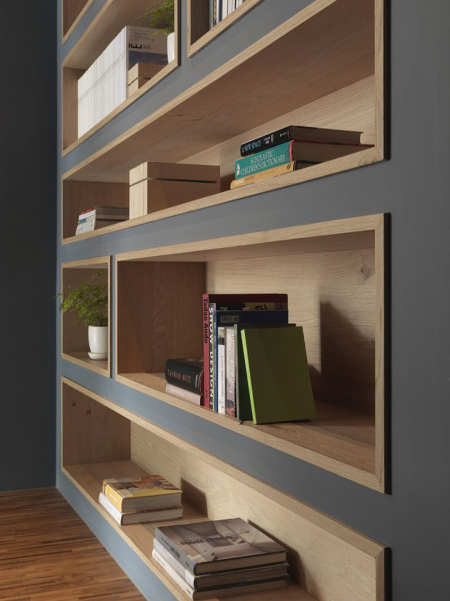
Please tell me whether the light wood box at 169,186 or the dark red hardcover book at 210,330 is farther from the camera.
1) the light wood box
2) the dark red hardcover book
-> 1
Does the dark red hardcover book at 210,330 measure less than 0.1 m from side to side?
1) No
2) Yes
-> 1
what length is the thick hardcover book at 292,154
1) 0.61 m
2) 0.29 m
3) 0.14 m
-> 2
